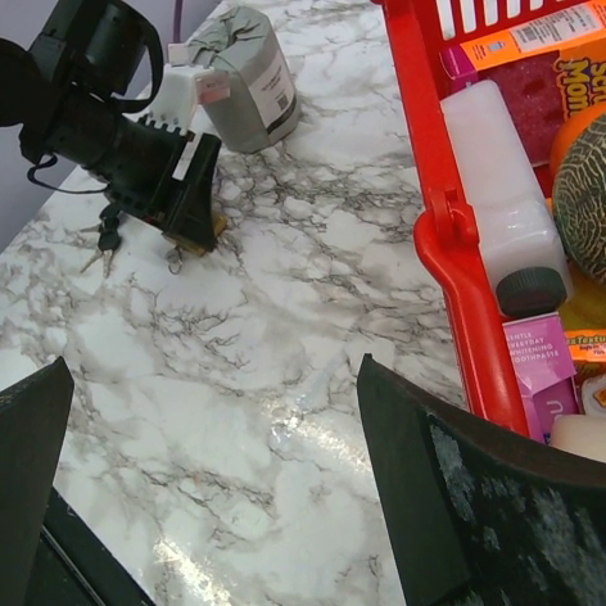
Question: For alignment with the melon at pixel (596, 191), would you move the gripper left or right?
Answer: It's right for the melon at pixel (596, 191).

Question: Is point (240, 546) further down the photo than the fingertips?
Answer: Yes.

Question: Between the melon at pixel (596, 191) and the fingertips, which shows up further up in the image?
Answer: The melon at pixel (596, 191) is further up in the image.

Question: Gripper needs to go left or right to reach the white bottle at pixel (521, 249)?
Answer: Right!

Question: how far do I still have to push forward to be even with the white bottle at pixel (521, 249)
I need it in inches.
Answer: Still 5.0 inches.

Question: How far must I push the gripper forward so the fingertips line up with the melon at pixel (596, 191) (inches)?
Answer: Something like 5.0 inches.

